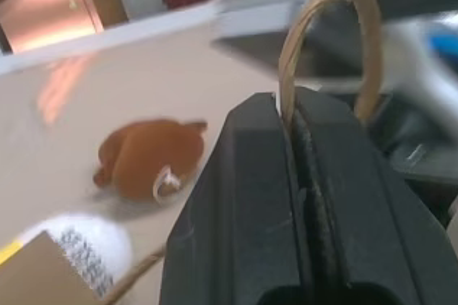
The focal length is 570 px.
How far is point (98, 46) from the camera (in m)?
0.784
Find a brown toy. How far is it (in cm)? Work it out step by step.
Position in the image: (149, 156)
Endpoints: (146, 199), (152, 120)
Size in pixels = √((152 − 146)² + (199 − 120)²) = 79 px
Physical size ≈ 5.6 cm
Depth = focal length × physical size ÷ size in pixels = 570 × 5.6 ÷ 79 = 40.4 cm
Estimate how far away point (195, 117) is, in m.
0.500
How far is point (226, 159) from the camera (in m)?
0.075
